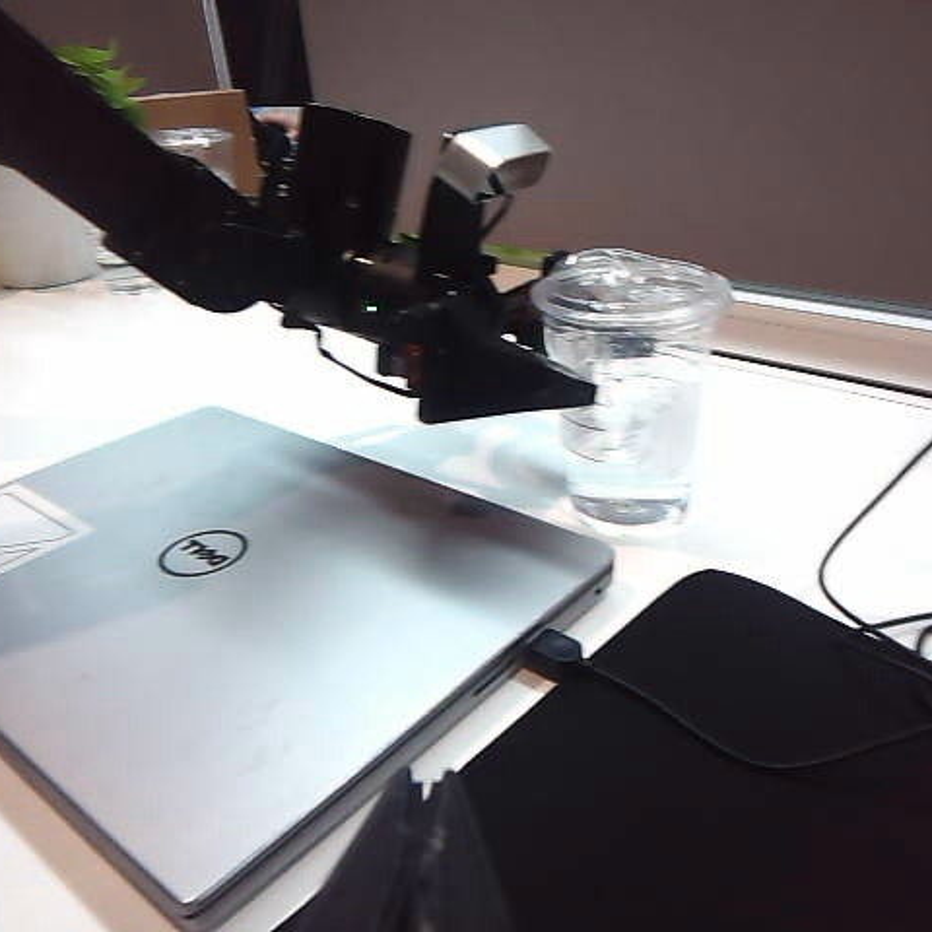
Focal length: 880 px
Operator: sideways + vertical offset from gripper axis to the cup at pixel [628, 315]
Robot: 0.054 m to the right, 0.067 m down
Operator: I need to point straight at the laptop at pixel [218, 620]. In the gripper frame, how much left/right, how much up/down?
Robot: 0.117 m to the left, 0.165 m down
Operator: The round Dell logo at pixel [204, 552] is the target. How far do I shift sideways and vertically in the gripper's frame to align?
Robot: 0.141 m to the left, 0.171 m down
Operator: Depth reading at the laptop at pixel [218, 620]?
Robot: 0.366 m
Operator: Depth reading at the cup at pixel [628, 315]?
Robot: 0.392 m
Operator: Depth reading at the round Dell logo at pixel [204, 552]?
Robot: 0.415 m
